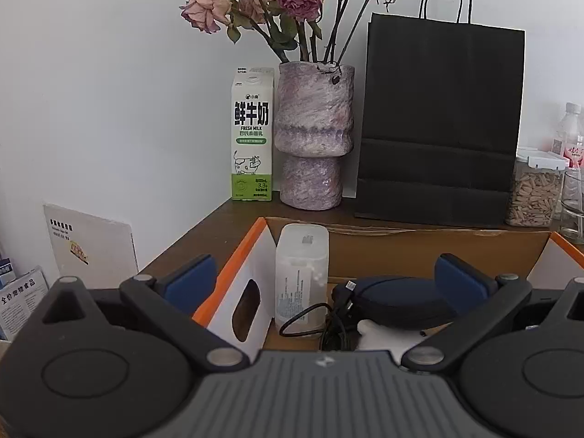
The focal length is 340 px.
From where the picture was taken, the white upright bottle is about 10 in away.
